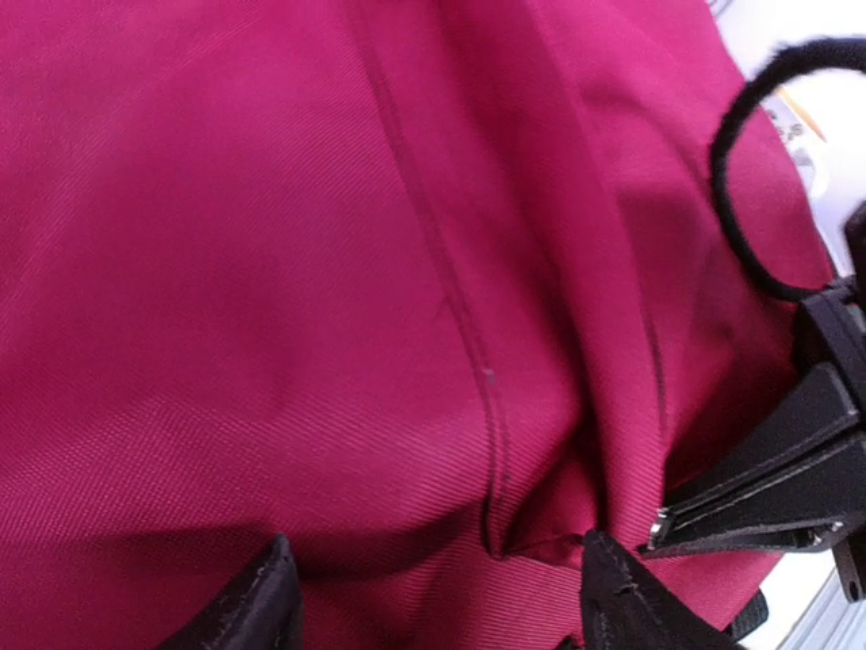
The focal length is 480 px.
**Question:** What's the remaining forward stroke to the black strap buckle at pixel 758,494 (mm)? Digits only.
**Answer:** 11

**Question:** State whether the black strap buckle at pixel 758,494 appears left or right of the gripper.
**Answer:** right

